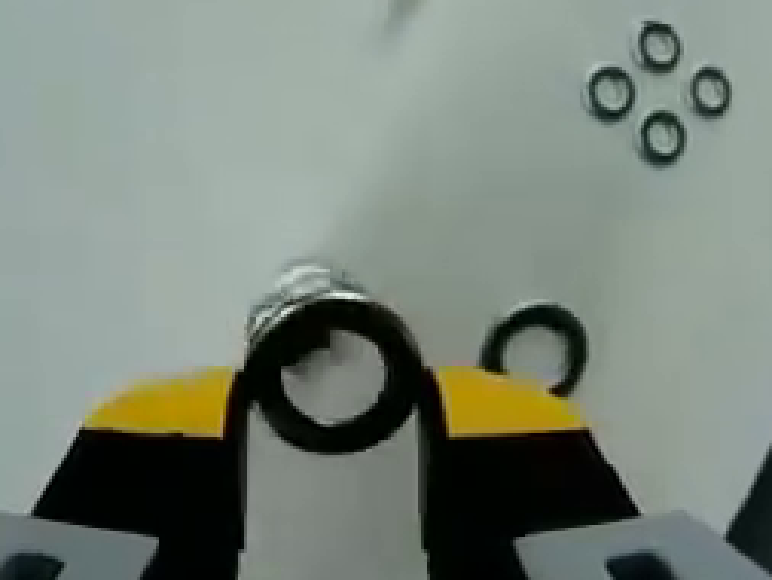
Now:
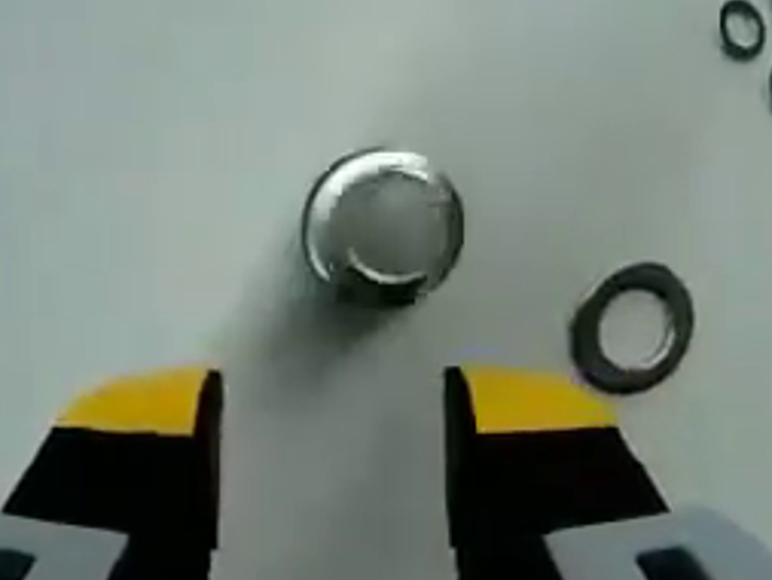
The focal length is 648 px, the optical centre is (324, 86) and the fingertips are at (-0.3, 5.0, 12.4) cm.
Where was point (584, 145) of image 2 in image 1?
[475, 217]
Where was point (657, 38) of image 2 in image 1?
[531, 114]
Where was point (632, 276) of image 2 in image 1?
[528, 315]
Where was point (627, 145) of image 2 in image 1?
[512, 211]
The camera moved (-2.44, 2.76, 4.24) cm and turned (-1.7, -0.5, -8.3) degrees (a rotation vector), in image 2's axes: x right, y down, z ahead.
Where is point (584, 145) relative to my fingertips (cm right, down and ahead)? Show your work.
Same point in image 1: (475, 217)
Lens distortion: too large to triangulate
Estimated depth ~ 15.9 cm
Right of the camera ~ 6.8 cm
Down from the camera ~ 1.5 cm
From the fingertips = (right, down, depth) - fingertips = (6.8, 1.5, 15.9) - (-0.3, 5.0, 12.4) = (7.1, -3.5, 3.5) cm
Would the fingertips close on that exact spot? no
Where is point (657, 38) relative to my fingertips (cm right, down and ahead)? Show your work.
Same point in image 1: (531, 114)
Lens distortion: too large to triangulate
Estimated depth ~ 16.4 cm
Right of the camera ~ 9.3 cm
Down from the camera ~ -1.4 cm
From the fingertips = (right, down, depth) - fingertips = (9.3, -1.4, 16.4) - (-0.3, 5.0, 12.4) = (9.6, -6.4, 4.0) cm
Would the fingertips close on that exact spot? no
